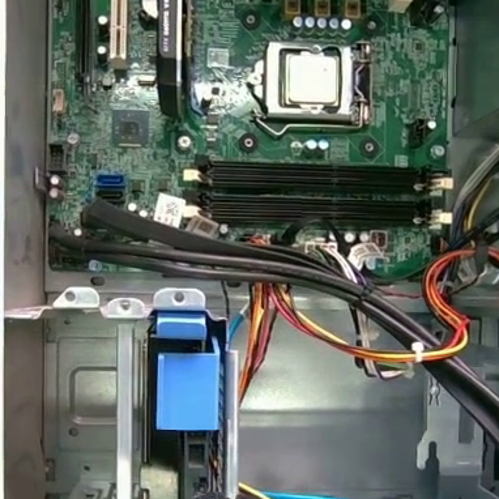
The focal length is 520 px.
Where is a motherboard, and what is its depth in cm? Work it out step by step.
Position in the image: (233, 114)
Opposite edges: (49, 129), (446, 133)
Size in the image = √((446 - 49)² + (133 - 129)²) = 397 px
Actual size ≈ 24.5 cm
Depth = focal length × actual size / size in the image = 520 × 24.5 / 397 = 32.1 cm
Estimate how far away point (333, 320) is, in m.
0.34
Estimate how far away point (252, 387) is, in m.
0.33
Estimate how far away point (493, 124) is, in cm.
30.9
